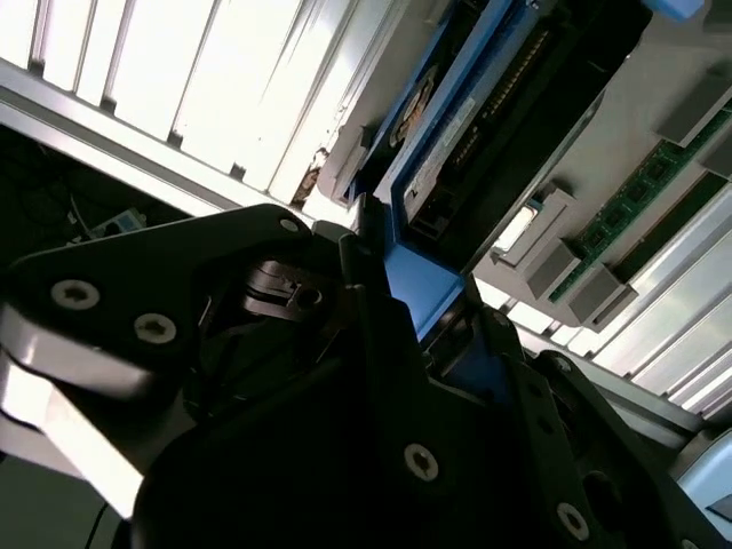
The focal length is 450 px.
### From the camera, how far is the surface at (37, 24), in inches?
roughly 9.3 in

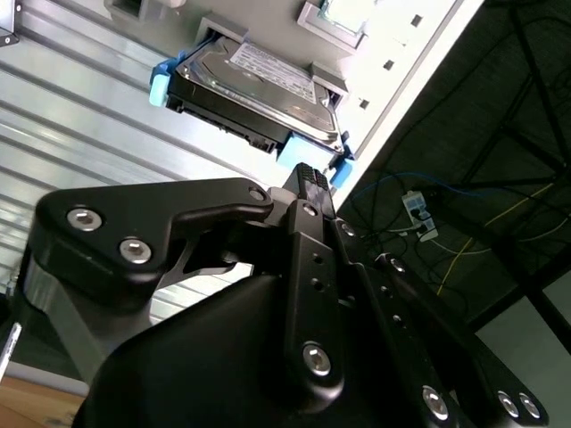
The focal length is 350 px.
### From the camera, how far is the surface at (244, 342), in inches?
roughly 2.8 in

